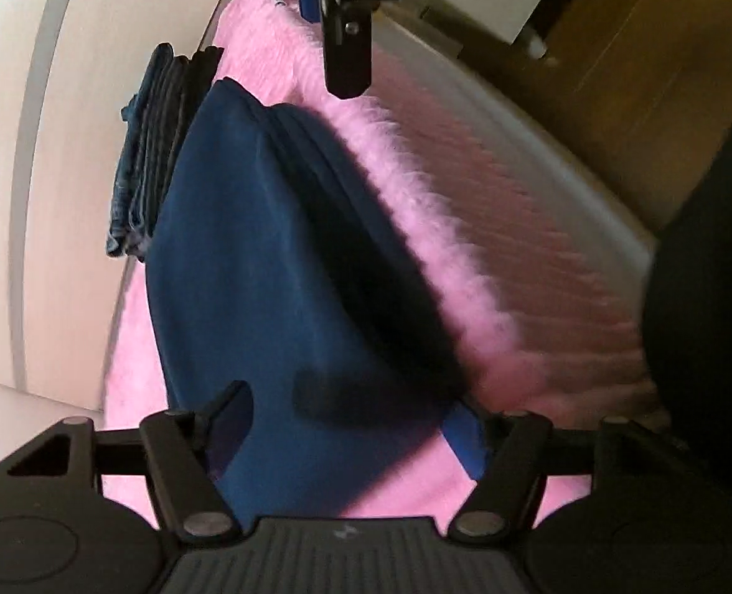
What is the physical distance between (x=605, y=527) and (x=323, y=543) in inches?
1.66

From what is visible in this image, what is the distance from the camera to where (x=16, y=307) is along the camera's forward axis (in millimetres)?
1115

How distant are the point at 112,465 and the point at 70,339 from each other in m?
1.441

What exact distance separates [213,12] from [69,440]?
88.0 cm

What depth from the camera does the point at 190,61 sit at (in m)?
0.648

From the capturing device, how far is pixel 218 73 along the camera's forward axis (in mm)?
653

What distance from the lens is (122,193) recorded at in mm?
626

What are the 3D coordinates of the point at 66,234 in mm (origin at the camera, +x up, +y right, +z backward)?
(158, -737, -986)

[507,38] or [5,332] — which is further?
[5,332]

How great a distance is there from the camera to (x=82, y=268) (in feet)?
3.515

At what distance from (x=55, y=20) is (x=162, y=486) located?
964 mm

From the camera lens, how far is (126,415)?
937 mm

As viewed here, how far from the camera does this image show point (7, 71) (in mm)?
663

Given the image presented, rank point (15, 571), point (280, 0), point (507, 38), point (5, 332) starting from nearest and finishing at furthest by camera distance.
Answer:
point (15, 571), point (280, 0), point (507, 38), point (5, 332)

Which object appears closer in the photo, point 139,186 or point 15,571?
point 15,571

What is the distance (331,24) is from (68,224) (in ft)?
3.492

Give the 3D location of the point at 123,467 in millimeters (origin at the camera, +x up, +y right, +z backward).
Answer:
(-39, -55, -92)

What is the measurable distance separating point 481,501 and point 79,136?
1.045 meters

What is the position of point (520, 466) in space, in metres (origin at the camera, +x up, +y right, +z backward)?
(-0.032, 0.030, -0.082)

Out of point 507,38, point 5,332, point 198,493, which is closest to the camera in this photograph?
point 198,493

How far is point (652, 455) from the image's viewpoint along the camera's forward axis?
82mm

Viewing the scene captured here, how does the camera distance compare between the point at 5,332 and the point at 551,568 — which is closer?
the point at 551,568

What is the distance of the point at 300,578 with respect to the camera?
52 millimetres
